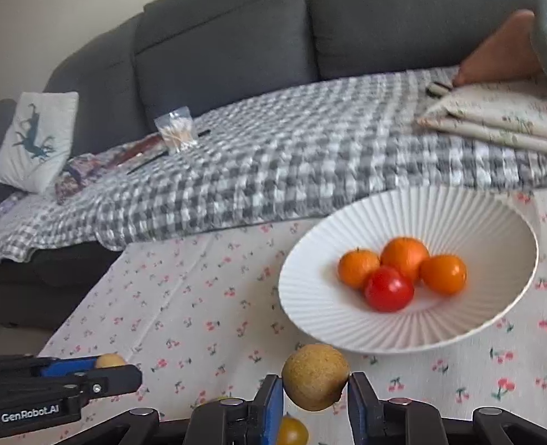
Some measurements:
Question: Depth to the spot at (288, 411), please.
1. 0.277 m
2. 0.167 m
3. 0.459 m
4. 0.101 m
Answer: 1

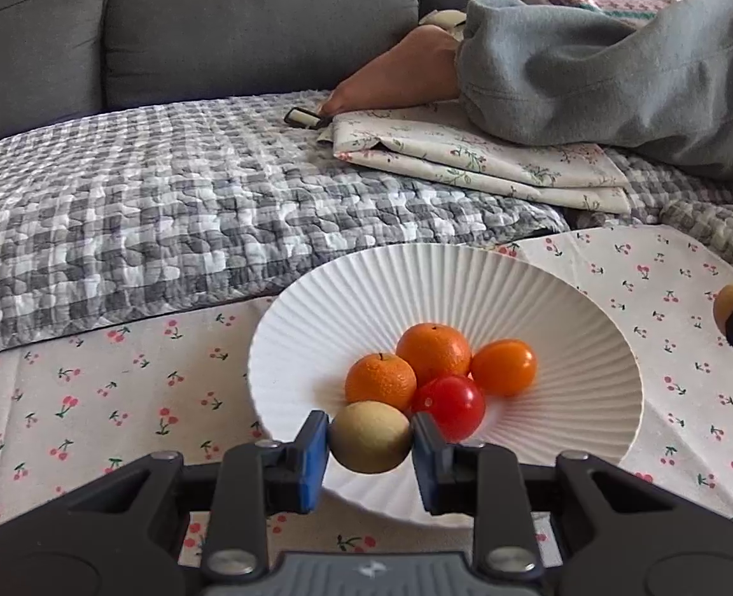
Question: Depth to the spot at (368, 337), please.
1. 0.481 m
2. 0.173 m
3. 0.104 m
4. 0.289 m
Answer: 4

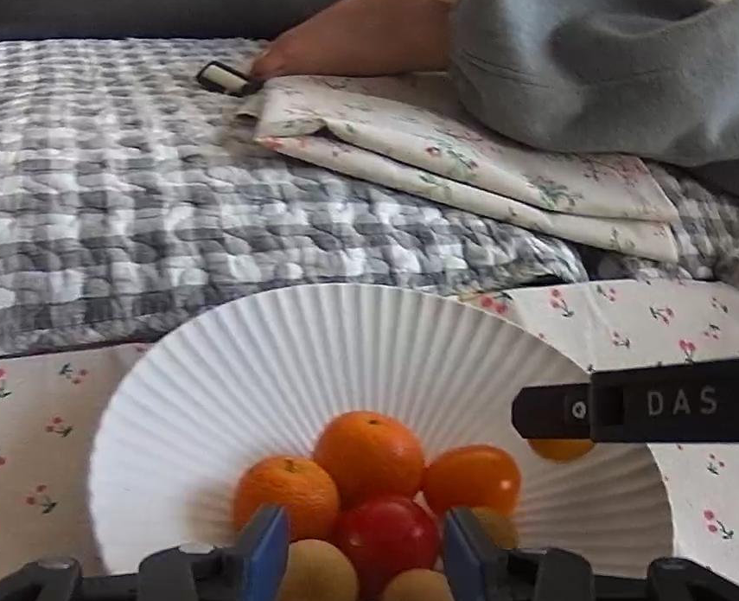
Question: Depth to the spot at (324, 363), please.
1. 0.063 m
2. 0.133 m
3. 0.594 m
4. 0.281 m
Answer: 4

